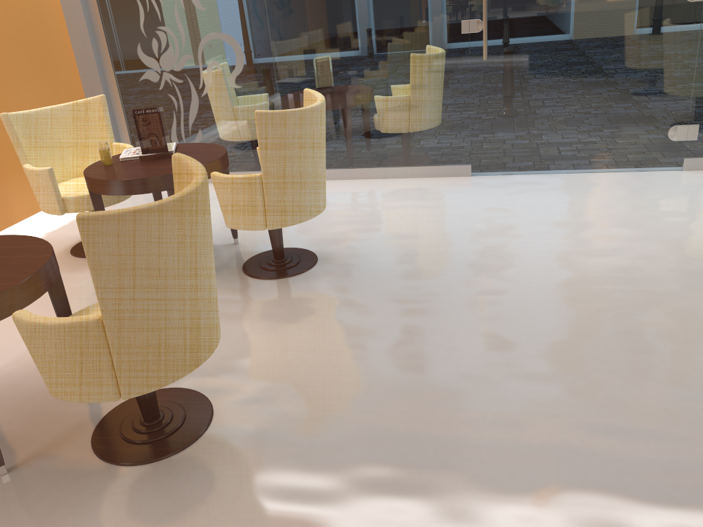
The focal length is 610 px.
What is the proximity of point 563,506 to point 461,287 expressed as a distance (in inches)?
61.1

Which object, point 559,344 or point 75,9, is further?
point 75,9

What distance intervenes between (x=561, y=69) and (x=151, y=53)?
3479 mm

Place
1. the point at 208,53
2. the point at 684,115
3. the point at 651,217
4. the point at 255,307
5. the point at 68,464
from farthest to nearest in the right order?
the point at 208,53 → the point at 684,115 → the point at 651,217 → the point at 255,307 → the point at 68,464

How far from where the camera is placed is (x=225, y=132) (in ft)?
18.2

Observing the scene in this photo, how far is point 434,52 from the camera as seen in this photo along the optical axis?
4862 mm

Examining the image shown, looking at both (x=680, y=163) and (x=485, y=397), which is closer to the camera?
(x=485, y=397)

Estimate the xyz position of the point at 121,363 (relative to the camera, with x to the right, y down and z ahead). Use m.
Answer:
(-0.74, 0.32, 1.95)

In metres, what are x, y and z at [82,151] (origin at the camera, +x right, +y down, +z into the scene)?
(-1.98, -0.82, 4.49)

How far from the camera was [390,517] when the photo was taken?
1.91 m

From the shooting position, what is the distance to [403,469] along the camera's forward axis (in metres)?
2.10

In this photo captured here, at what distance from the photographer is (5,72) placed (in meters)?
4.71

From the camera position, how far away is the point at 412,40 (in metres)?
4.86

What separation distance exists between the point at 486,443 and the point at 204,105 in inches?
169

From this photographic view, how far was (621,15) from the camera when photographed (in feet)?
14.7

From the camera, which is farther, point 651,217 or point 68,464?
point 651,217

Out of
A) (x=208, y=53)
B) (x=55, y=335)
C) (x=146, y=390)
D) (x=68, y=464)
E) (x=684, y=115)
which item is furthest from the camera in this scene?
(x=208, y=53)

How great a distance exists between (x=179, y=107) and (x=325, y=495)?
173 inches

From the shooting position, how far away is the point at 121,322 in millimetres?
1891

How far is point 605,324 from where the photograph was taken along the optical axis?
2833mm

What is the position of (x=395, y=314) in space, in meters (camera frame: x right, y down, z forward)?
(0.22, 0.26, 3.11)

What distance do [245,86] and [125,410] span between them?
3514mm

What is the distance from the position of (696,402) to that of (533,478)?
77cm
